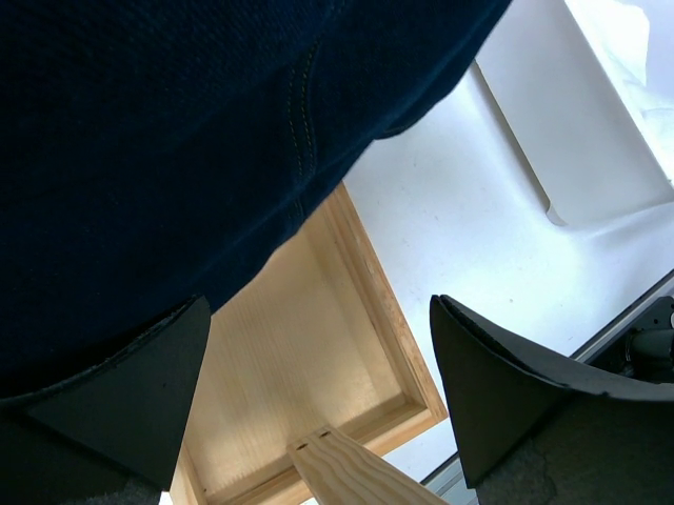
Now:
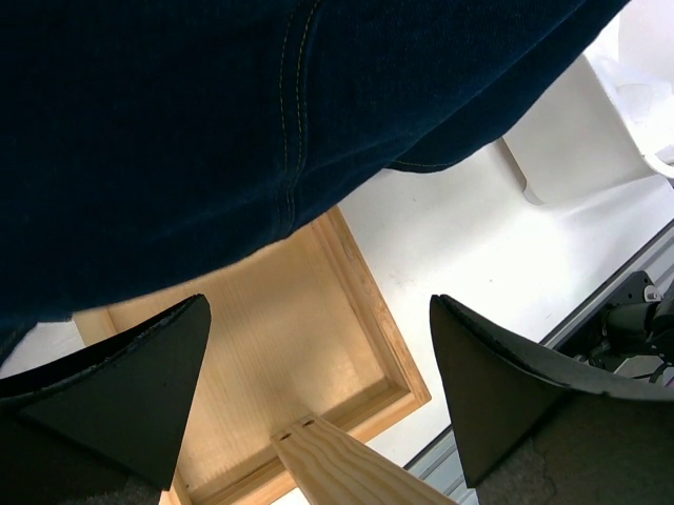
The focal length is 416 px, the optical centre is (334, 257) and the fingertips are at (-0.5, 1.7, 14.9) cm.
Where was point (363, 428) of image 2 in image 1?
[379, 442]
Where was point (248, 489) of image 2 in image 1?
[263, 497]
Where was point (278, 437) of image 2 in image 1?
[295, 446]
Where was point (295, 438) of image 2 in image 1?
[311, 448]
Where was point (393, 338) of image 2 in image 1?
[411, 353]
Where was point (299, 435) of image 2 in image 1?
[316, 445]
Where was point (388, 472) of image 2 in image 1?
[401, 484]
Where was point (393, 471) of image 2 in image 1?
[406, 483]
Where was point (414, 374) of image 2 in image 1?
[431, 390]
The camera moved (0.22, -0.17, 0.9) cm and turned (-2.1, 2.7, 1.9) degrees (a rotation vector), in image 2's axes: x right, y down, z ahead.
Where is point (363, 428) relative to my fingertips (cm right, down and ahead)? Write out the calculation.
Match in image 1: (379, 442)
Lens distortion: small
Corrected for the turn = (379, 442) rotated by (2.1, -2.7, -1.9) degrees = (364, 422)
Parallax in y = 422 - 428 = -6 px, too small to triangulate
Estimated depth ≈ 37.0 cm
Right of the camera ≈ 2.6 cm
Down from the camera ≈ 15.4 cm
From the fingertips = (right, down, depth) - fingertips = (2.6, 15.4, 37.0) - (-0.5, 1.7, 14.9) = (3.1, 13.7, 22.1) cm
Would closing now pinch that exact spot? no
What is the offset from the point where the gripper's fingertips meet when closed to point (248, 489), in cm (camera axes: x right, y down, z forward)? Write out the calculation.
Match in image 1: (263, 497)
Lens distortion: small
Corrected for the turn = (263, 497) rotated by (2.1, -2.7, -1.9) degrees = (252, 482)
Parallax in y = 482 - 489 = -7 px, too small to triangulate
Estimated depth ≈ 32.8 cm
Right of the camera ≈ -6.9 cm
Down from the camera ≈ 18.6 cm
From the fingertips = (right, down, depth) - fingertips = (-6.9, 18.6, 32.8) - (-0.5, 1.7, 14.9) = (-6.4, 16.9, 17.9) cm
Would closing now pinch that exact spot? no
